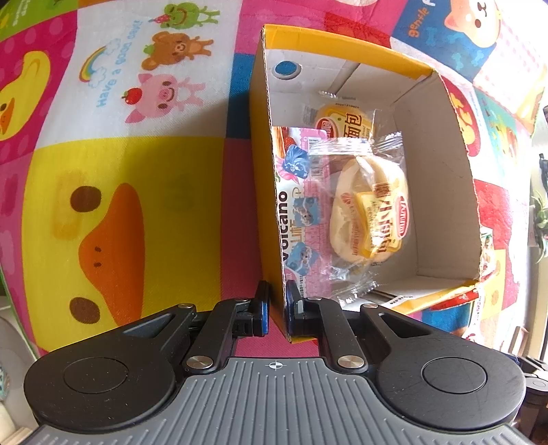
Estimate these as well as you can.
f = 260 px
(1) Of the point at (349, 195) and the point at (347, 96), which sits deeper in the scene?
Solution: the point at (347, 96)
(2) Which object, the point at (410, 347) or the point at (451, 266), has more distance to the camera?
Solution: the point at (451, 266)
(3) Is the point at (288, 306) less than 0.3 m away from where the picture was taken?
Solution: yep
(4) camera to the point at (94, 58) distance pls
Solution: 0.178 m
